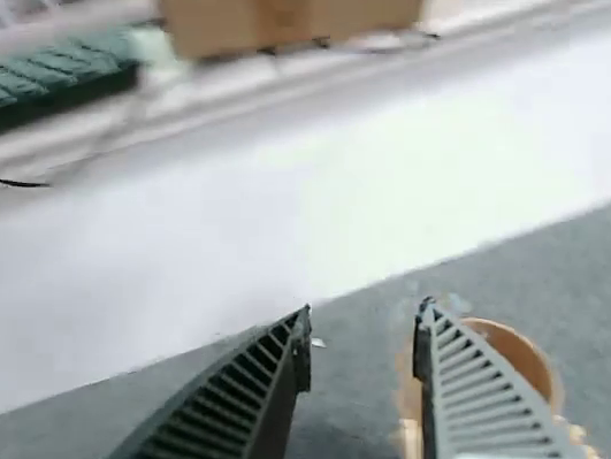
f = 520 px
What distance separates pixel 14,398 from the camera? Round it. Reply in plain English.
I'd say 52 cm.
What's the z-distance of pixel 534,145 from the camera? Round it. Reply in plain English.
Pixel 534,145 sits about 50 cm away.
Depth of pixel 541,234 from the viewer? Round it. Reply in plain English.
Roughly 56 cm.
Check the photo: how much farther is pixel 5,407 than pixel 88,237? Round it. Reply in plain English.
It's 9 cm farther away.
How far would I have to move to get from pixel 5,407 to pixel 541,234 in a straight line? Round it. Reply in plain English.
About 58 cm.
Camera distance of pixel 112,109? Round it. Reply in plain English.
It's 36 cm away.
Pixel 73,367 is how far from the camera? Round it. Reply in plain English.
Around 51 cm.
